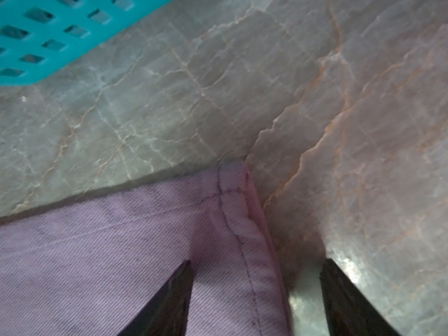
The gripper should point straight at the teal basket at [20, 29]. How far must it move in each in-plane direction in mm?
The offset is 77 mm left and 95 mm up.
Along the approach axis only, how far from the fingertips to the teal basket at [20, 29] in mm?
The teal basket at [20, 29] is 12 mm ahead.
